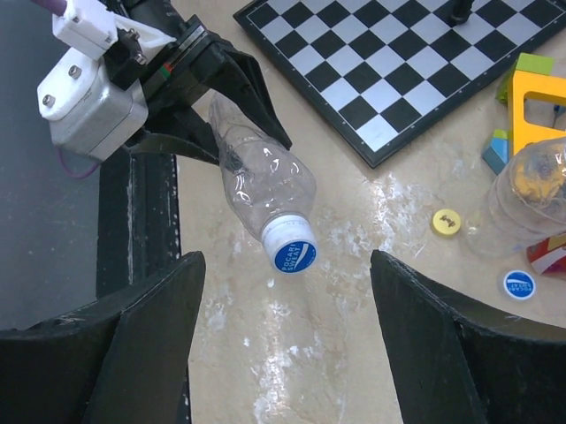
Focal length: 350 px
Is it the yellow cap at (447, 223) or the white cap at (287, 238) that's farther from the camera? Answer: yellow cap
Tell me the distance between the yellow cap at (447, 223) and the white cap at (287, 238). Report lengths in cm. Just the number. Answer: 24.8
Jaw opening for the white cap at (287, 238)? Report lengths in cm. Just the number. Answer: 2.9
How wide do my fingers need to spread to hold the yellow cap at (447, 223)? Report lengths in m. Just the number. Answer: 0.028
